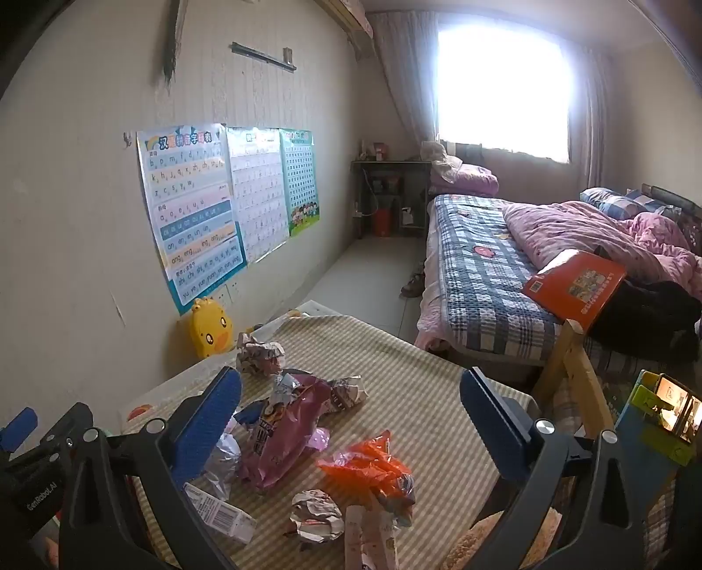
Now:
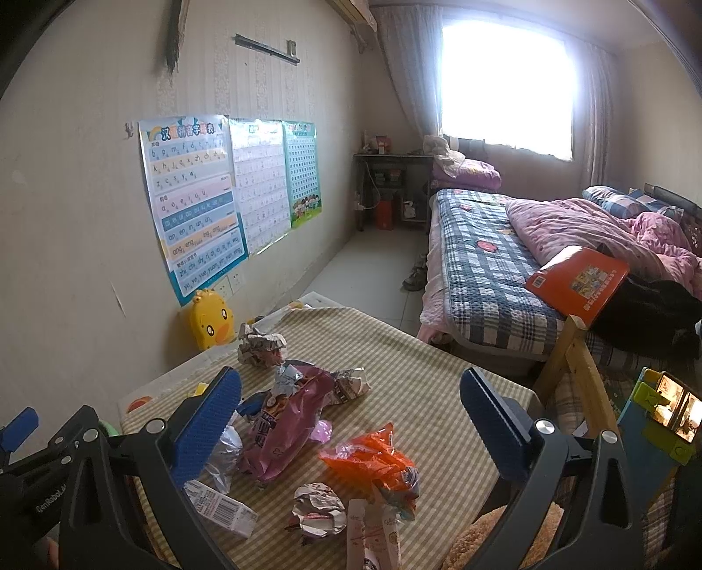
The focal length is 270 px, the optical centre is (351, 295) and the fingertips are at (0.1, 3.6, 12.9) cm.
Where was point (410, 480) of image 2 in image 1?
[406, 487]
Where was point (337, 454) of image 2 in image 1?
[335, 461]
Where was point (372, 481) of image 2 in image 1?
[369, 488]
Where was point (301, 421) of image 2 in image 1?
[298, 429]
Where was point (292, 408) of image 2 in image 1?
[290, 417]
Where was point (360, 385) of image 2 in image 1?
[357, 393]
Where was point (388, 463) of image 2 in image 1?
[385, 470]
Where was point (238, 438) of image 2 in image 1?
[237, 446]
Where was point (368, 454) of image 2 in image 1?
[365, 461]
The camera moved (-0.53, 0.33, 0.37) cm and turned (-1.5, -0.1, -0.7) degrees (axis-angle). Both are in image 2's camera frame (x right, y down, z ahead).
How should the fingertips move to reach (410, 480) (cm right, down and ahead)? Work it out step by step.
Match in image 1: (406, 487)
Lens distortion: too large to triangulate
Estimated depth ≈ 20.9 cm
Right of the camera ≈ 5.6 cm
Down from the camera ≈ 17.7 cm
Offset = (right, down, depth) − fingertips = (5.6, 17.7, 20.9) − (0.1, 3.6, 12.9) = (5.5, 14.1, 8.0) cm
Would the fingertips close on that exact spot? no
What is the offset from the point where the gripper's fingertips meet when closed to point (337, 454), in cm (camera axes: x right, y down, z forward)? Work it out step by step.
Match in image 1: (335, 461)
Lens distortion: too large to triangulate
Estimated depth ≈ 27.9 cm
Right of the camera ≈ -1.7 cm
Down from the camera ≈ 18.8 cm
Offset = (right, down, depth) − fingertips = (-1.7, 18.8, 27.9) − (0.1, 3.6, 12.9) = (-1.8, 15.2, 15.0) cm
Would the fingertips close on that exact spot? no
